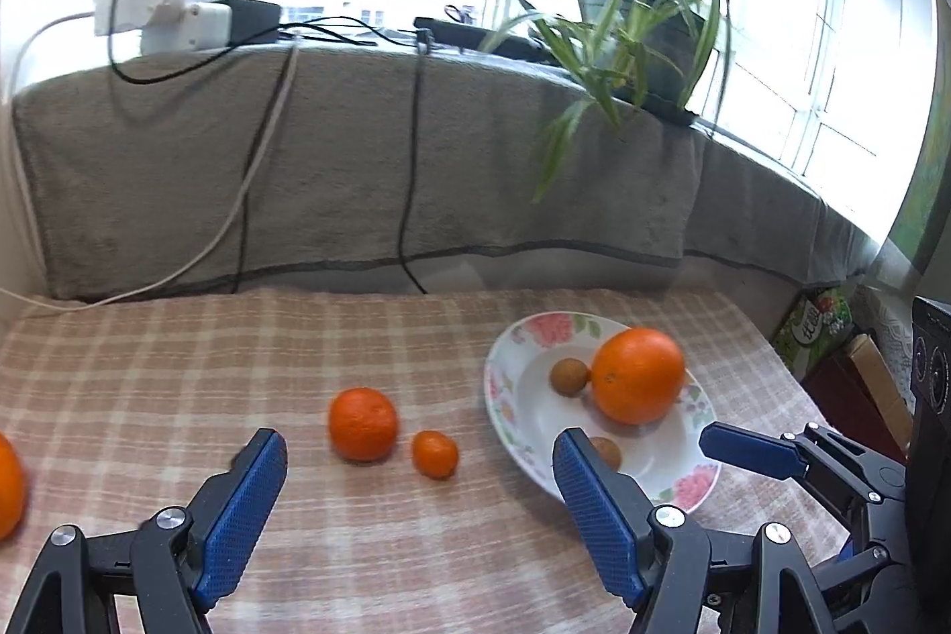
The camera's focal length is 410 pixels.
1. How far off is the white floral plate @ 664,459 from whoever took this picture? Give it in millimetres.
Around 235 millimetres.
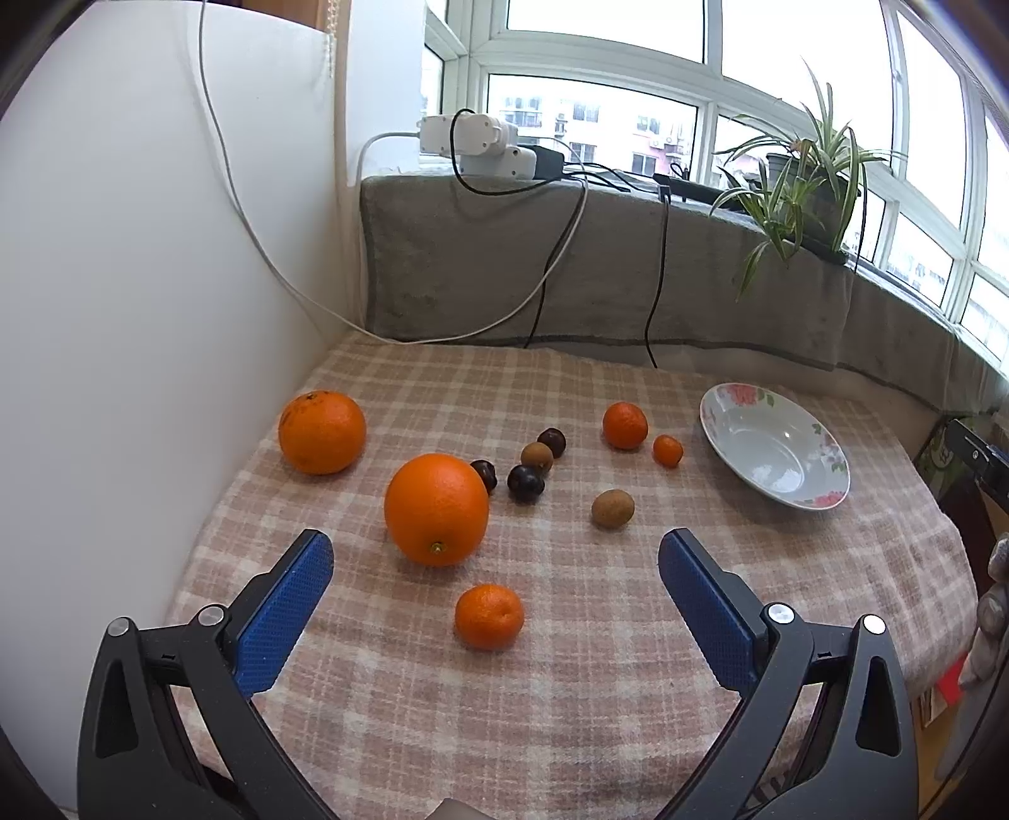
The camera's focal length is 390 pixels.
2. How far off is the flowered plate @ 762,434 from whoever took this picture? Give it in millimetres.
Around 341 millimetres.
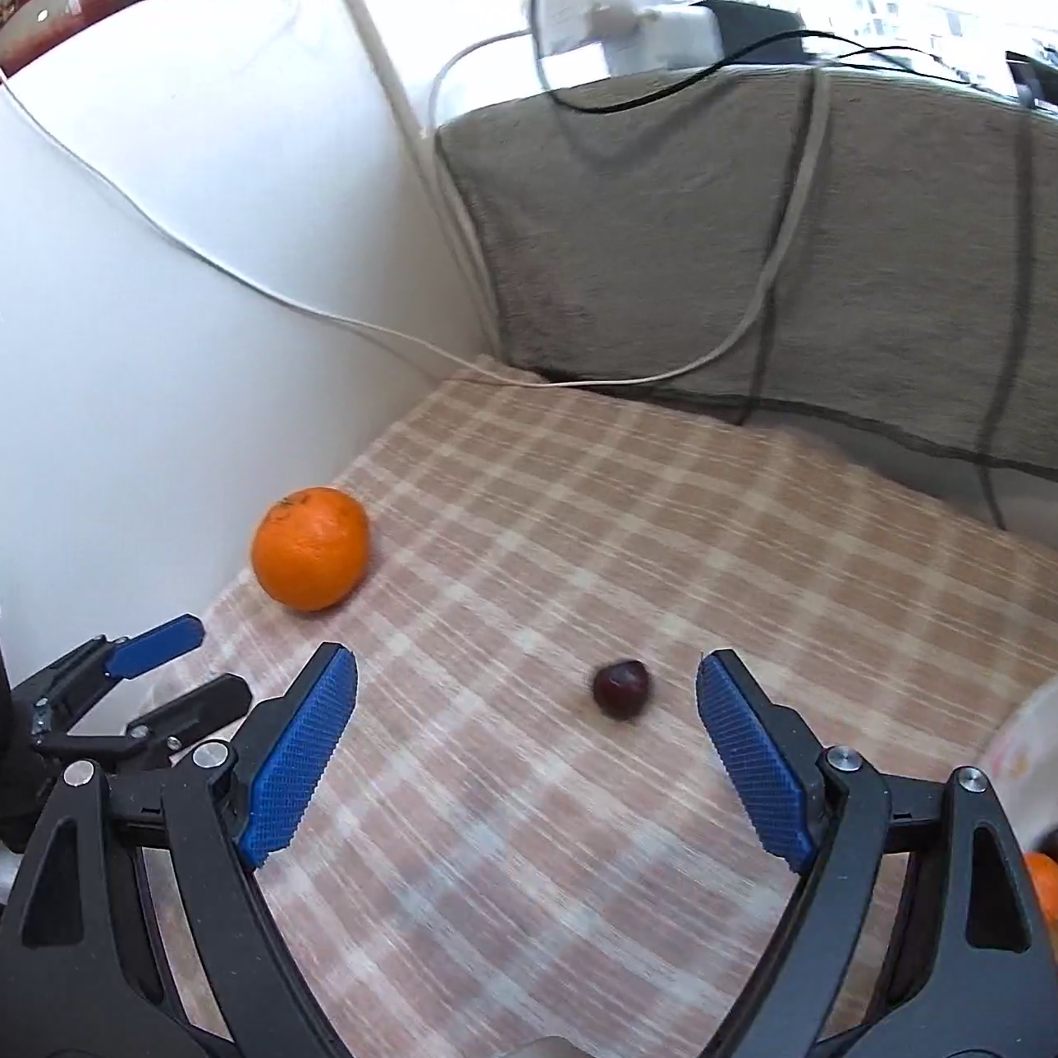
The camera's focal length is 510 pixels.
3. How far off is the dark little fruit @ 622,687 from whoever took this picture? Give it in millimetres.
Around 178 millimetres.
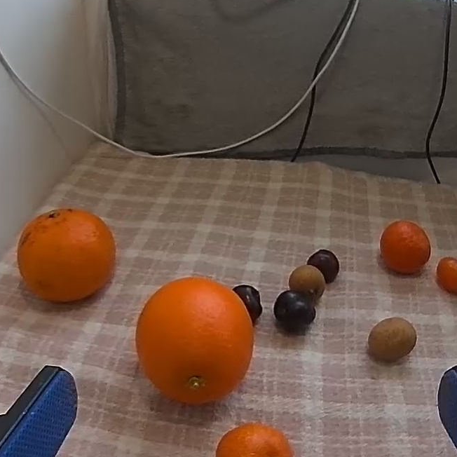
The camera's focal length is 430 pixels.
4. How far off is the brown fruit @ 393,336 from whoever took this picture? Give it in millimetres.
Around 249 millimetres.
